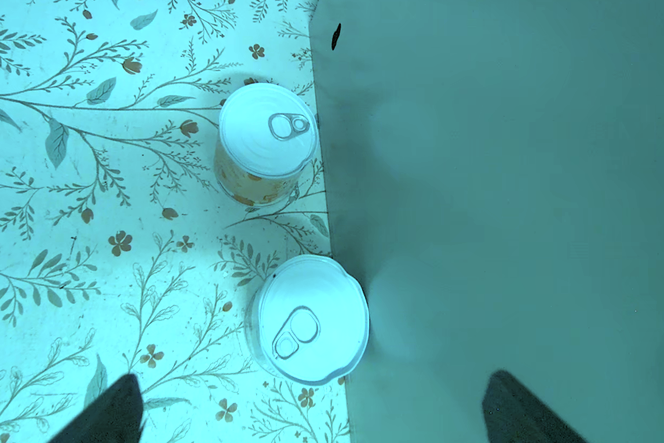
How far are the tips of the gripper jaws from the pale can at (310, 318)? approximately 0.140 metres
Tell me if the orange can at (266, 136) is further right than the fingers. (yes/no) no
